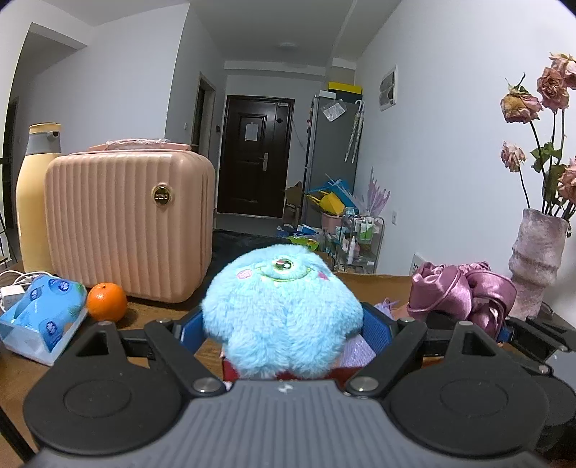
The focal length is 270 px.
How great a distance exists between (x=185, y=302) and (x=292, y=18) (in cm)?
320.6

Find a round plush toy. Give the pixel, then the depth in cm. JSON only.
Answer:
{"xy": [283, 306], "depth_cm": 12.1}

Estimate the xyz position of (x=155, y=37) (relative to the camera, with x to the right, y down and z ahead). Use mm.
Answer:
(-1359, -2108, 1943)

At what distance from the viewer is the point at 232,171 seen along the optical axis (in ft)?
14.921

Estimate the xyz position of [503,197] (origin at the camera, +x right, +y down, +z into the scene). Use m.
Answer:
(0.787, -0.158, 0.736)

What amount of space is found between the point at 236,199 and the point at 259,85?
208.4 cm

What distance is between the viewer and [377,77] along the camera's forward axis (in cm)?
215.3

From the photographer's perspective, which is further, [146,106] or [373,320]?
[146,106]

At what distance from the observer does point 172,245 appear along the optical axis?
352mm

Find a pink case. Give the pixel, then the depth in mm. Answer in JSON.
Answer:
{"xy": [126, 223], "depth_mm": 340}

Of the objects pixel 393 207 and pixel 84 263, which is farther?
pixel 393 207

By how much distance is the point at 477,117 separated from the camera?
85.3 centimetres

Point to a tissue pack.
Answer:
(40, 317)

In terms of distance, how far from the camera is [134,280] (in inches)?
14.36

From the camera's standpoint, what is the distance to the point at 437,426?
0.039 metres

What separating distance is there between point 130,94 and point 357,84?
2.645 meters

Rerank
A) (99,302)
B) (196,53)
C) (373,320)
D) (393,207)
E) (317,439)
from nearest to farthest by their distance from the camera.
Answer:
(317,439) → (373,320) → (99,302) → (393,207) → (196,53)

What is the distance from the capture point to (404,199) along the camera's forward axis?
1.623m

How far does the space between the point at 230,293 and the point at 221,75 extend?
4.589 meters

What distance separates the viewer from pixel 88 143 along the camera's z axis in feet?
7.274
